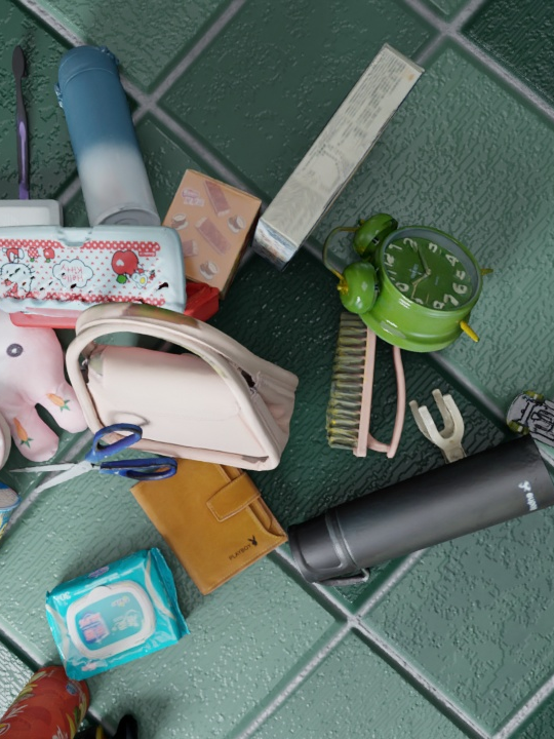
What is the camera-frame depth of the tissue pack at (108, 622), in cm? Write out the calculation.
Opposite edges: (52, 636), (176, 588)
Real span across the view ≈ 13.1 cm
Apparent span = √((176 − 52)² + (636 − 588)²) = 133 px
Focal length ≈ 940 px
Depth = focal length × real span ÷ apparent span = 940 × 13.1 ÷ 133 = 92.6 cm
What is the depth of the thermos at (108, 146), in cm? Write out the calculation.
Opposite edges: (80, 46), (125, 225)
Real span across the view ≈ 17.6 cm
Apparent span = √((125 − 80)² + (225 − 46)²) = 185 px
Depth = focal length × real span ÷ apparent span = 940 × 17.6 ÷ 185 = 89.4 cm
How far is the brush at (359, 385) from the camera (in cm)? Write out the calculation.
Opposite edges: (358, 316), (341, 449)
Real span across the view ≈ 13.0 cm
Apparent span = √((358 − 341)² + (449 − 316)²) = 134 px
Depth = focal length × real span ÷ apparent span = 940 × 13.0 ÷ 134 = 91.2 cm
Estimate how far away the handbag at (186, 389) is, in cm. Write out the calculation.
Opposite edges: (65, 357), (292, 414)
Real span across the view ≈ 20.7 cm
Apparent span = √((292 − 65)² + (414 − 357)²) = 234 px
Depth = focal length × real span ÷ apparent span = 940 × 20.7 ÷ 234 = 83.2 cm
